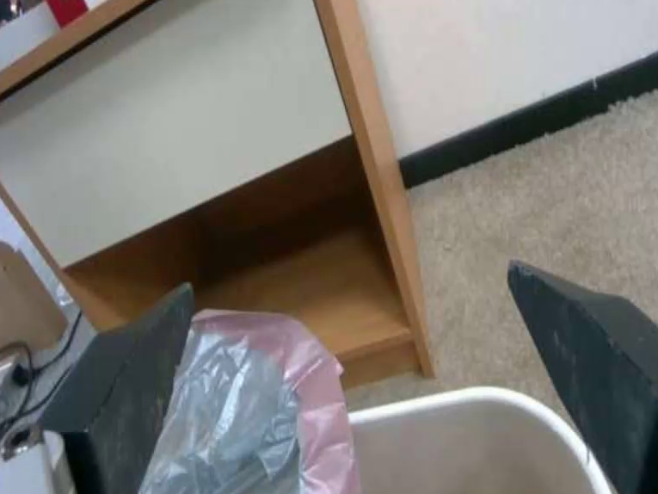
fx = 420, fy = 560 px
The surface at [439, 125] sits 78.5 centimetres from the camera.
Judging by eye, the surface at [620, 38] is 71.0 centimetres from the camera.
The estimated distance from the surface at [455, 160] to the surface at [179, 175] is 55.6 centimetres.
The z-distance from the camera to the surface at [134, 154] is 42.3 centimetres.
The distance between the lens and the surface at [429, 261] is 70.0 centimetres.
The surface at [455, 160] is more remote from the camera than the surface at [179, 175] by 37.9 centimetres.
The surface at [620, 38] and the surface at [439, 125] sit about 30.8 centimetres from each other.
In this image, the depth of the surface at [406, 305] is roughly 51.3 centimetres.
